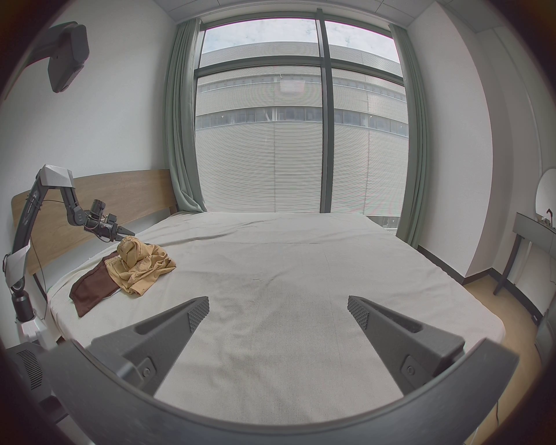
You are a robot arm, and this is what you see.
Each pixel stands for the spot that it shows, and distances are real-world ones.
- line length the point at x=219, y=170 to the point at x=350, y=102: 5.0 feet
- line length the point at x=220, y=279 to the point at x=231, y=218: 2.8 feet
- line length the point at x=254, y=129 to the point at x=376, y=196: 4.8 feet
